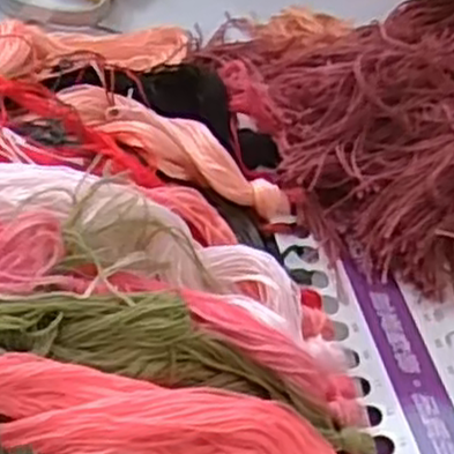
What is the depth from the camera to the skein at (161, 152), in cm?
41.0
